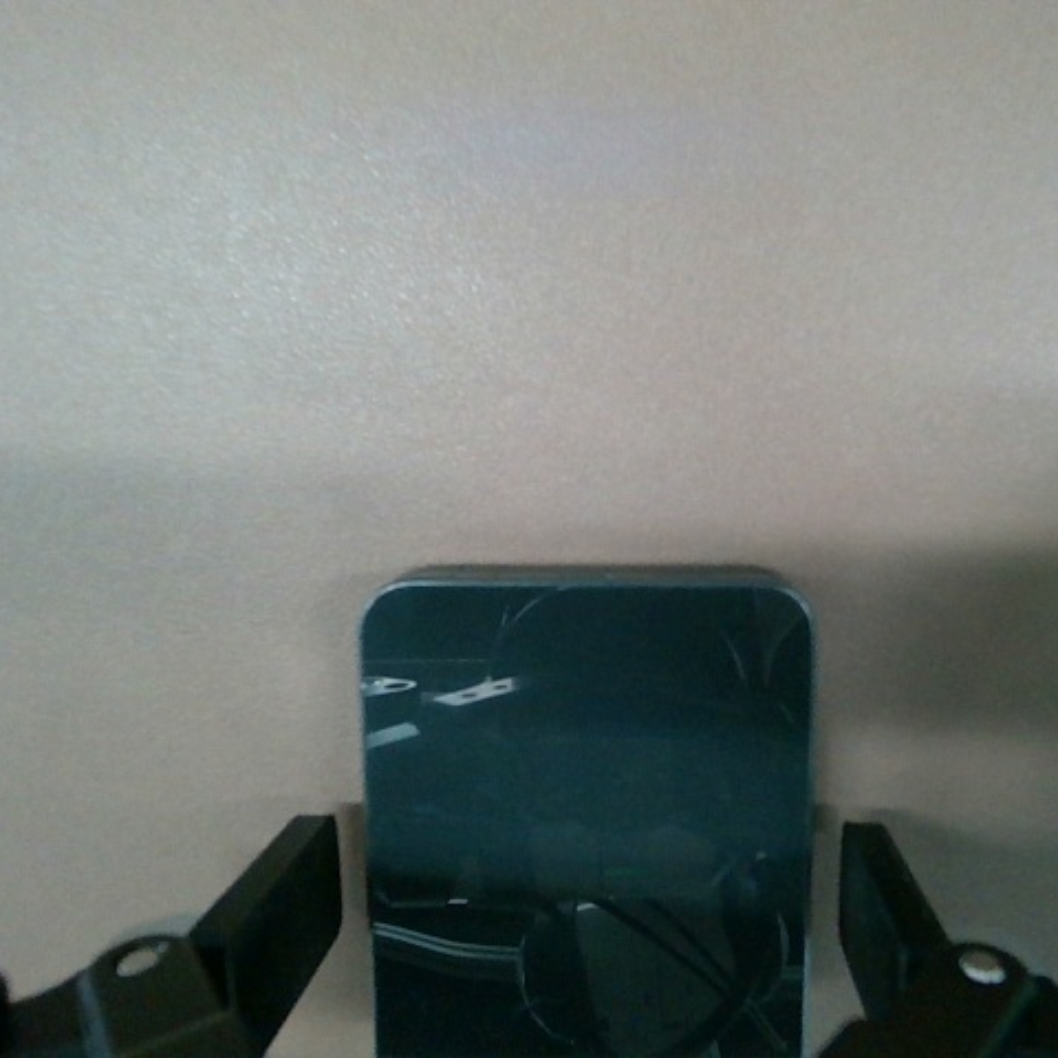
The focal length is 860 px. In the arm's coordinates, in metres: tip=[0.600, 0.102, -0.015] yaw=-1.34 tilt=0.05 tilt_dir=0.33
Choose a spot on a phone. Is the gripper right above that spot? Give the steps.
Phone: at (591, 792)
Spot straight below the gripper: (597, 842)
Gap right in the image ≈ 0.001 m
Gap up in the image ≈ 0.019 m
Image right, in the arm's axes = (cos(yaw), sin(yaw)) = (cos(-1.34), sin(-1.34)) = (0.229, -0.973)
Image up, in the arm's axes = (-sin(yaw), cos(yaw)) = (0.973, 0.229)
Move = gap right × image right + gap up × image up = 0.001 × (0.229, -0.973) + 0.019 × (0.973, 0.229) = (0.019, 0.003) m
Target = tip + move = (0.600, 0.102) + (0.019, 0.003) = (0.619, 0.105) m
Distance to move = √(0.019² + 0.003²) = 0.019 m
Lined up (within 0.02 m)? 0.019 < 0.02, so yes
